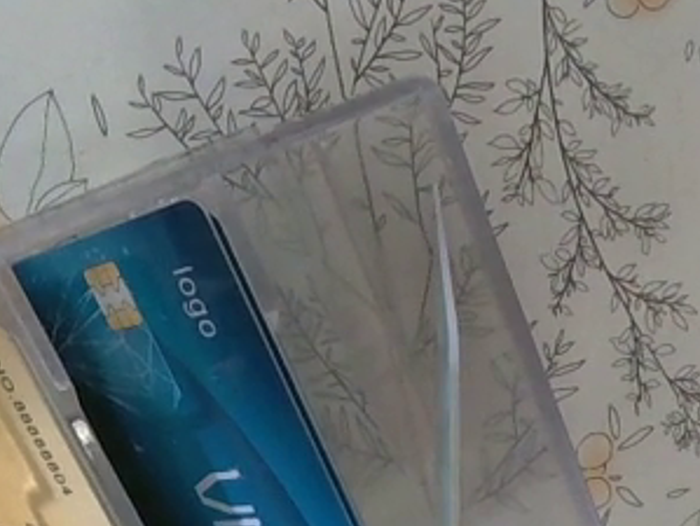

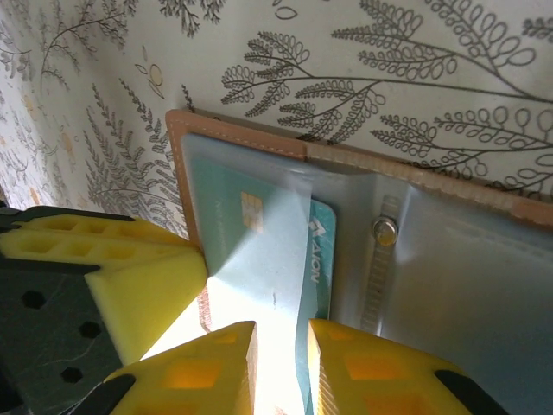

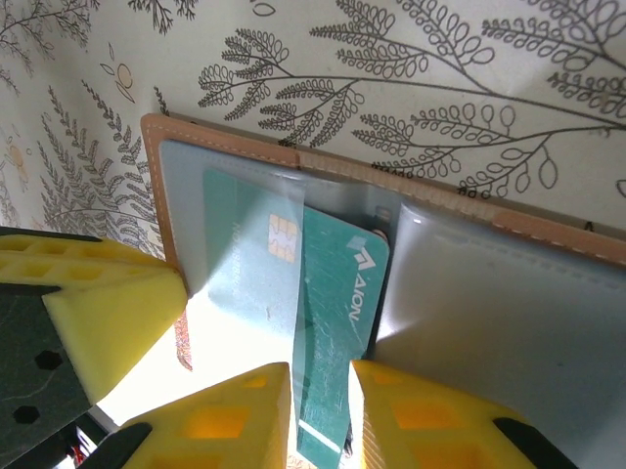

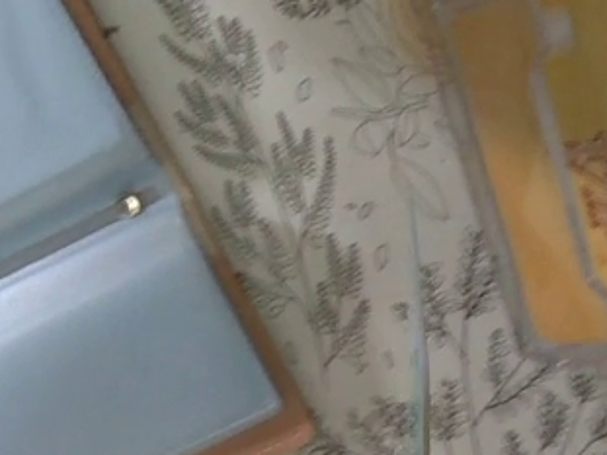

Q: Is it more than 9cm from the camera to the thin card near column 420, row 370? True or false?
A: True
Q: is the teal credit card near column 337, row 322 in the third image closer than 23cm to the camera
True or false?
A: True
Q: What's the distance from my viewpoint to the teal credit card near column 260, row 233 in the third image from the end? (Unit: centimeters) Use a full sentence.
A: Seen from the camera, the teal credit card near column 260, row 233 in the third image from the end lies at a depth of 9.9cm.
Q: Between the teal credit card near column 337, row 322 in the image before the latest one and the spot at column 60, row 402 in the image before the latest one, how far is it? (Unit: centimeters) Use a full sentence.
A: The estimated distance from the teal credit card near column 337, row 322 in the image before the latest one to the spot at column 60, row 402 in the image before the latest one is 8.0cm.
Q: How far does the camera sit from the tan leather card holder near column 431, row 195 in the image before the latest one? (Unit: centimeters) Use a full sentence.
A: The tan leather card holder near column 431, row 195 in the image before the latest one is at a depth of 7.4cm.
